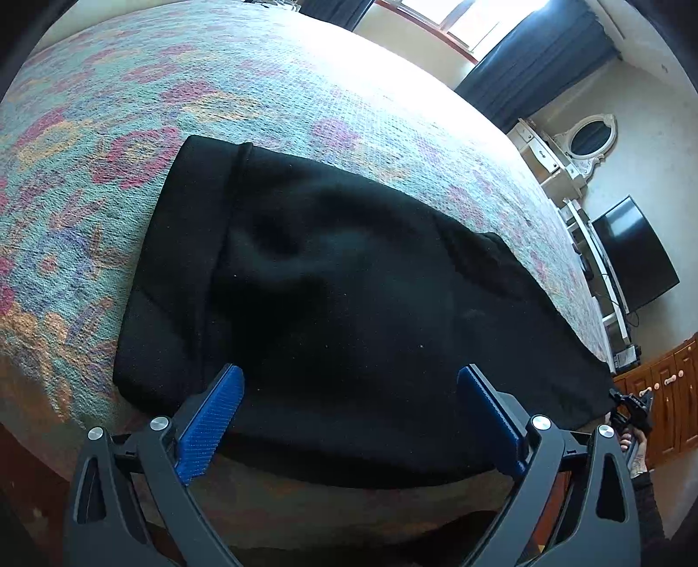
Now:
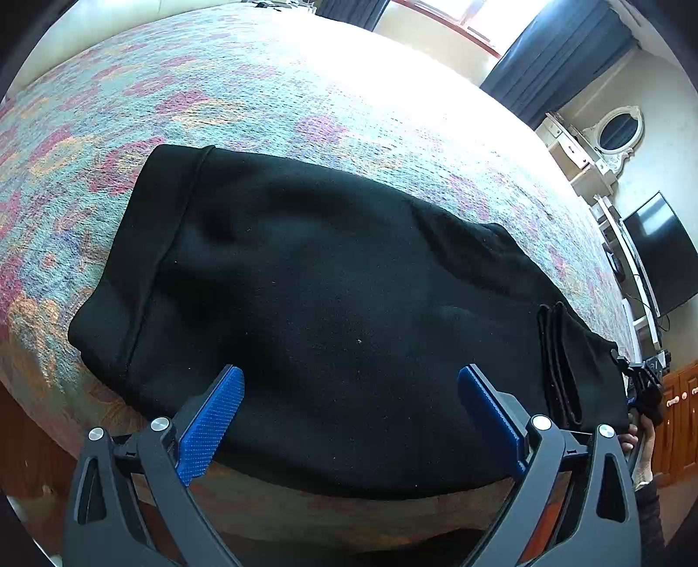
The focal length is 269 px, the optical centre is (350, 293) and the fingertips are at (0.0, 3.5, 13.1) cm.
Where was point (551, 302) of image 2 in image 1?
[540, 303]
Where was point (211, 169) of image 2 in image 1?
[255, 168]
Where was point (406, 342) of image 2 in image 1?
[445, 344]
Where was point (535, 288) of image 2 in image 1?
[526, 291]
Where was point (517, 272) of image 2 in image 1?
[512, 277]
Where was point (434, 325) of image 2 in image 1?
[463, 328]
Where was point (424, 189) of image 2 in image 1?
[432, 199]
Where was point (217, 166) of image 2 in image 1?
[261, 165]
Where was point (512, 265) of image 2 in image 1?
[509, 271]
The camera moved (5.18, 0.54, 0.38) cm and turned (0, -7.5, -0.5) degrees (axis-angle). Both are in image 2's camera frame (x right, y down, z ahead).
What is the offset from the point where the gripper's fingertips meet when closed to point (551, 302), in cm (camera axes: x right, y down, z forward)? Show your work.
In image 1: (540, 303)
Lens distortion: too large to triangulate
Estimated depth ~ 25.0 cm
Right of the camera ~ 23.6 cm
Down from the camera ~ 1.0 cm
From the fingertips = (right, down, depth) - fingertips = (23.6, 1.0, 25.0) - (0.0, 3.5, 13.1) = (23.6, -2.5, 11.9) cm
Would the fingertips close on that exact spot? no
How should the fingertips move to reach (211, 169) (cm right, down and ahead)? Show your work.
In image 1: (255, 168)
Lens distortion: too large to triangulate
Estimated depth ~ 14.1 cm
Right of the camera ~ -8.8 cm
Down from the camera ~ -7.9 cm
From the fingertips = (right, down, depth) - fingertips = (-8.8, -7.9, 14.1) - (0.0, 3.5, 13.1) = (-8.8, -11.4, 1.0) cm
Would the fingertips close on that exact spot? no
